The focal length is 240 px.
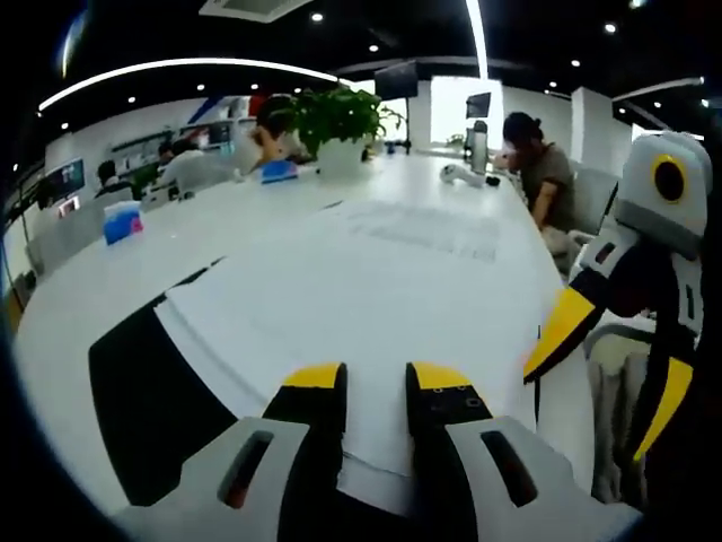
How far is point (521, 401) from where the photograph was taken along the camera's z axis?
9.1cm

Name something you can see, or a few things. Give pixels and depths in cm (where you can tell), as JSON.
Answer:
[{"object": "chair", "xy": [615, 361]}, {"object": "potted plant", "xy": [339, 119], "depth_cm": 58.3}, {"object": "tissue box", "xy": [122, 224]}, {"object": "bound document", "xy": [339, 299], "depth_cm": 17.5}, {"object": "bottle", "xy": [480, 145], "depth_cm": 83.0}, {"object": "white table", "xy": [68, 311]}]

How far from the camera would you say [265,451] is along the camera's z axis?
4.7 centimetres

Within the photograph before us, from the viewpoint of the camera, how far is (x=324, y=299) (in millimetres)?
175

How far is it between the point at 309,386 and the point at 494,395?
9.2 cm

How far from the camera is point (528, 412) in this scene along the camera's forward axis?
0.278 feet

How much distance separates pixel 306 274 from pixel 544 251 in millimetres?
290

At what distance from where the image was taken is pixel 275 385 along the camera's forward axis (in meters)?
0.109

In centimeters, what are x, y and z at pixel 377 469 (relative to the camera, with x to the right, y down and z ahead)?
(0.2, 9.0, 7.6)

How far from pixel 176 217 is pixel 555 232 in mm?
1487

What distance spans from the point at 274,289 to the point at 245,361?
76mm

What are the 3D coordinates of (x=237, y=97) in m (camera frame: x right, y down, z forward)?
(-2.983, -3.694, 3.708)

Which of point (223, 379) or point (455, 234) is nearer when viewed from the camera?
point (223, 379)

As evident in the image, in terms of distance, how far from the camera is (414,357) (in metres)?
0.127

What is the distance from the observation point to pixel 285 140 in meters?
1.139

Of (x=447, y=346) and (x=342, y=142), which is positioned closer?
(x=447, y=346)

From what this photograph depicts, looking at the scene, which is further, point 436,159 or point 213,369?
point 436,159

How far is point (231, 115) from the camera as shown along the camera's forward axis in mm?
3818
